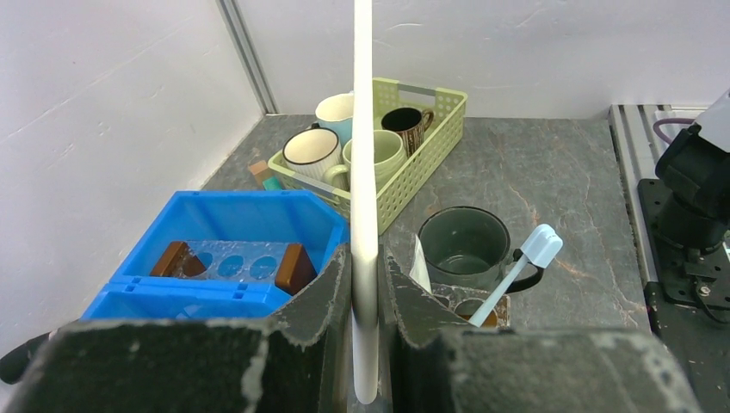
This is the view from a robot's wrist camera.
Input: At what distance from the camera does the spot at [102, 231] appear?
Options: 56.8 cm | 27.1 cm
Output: 56.8 cm
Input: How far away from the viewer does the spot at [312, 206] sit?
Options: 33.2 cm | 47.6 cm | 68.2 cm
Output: 47.6 cm
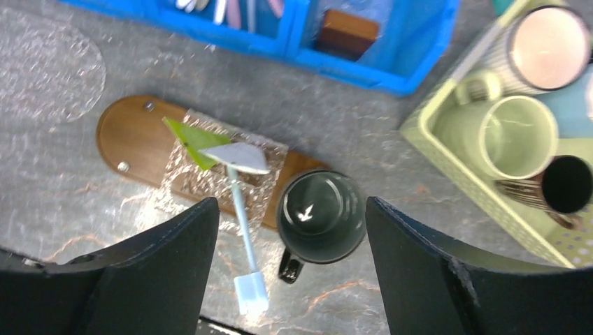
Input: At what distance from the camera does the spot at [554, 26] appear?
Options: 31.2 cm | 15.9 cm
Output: 31.2 cm
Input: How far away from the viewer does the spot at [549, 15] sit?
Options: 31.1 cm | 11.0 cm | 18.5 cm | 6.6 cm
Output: 31.1 cm
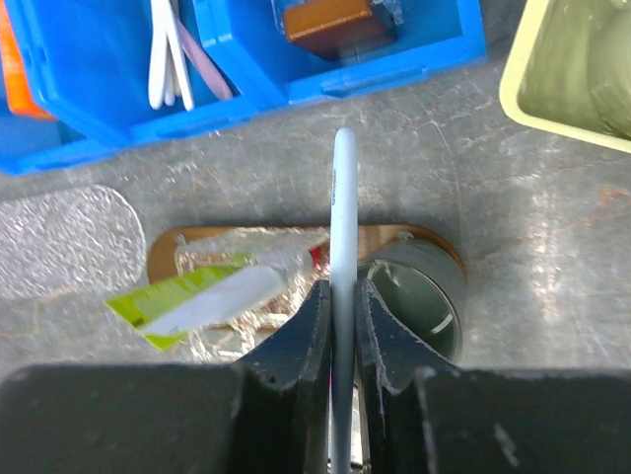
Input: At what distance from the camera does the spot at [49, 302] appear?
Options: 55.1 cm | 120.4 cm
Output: 55.1 cm
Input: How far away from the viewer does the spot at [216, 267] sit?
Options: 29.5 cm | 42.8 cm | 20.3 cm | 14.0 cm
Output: 29.5 cm
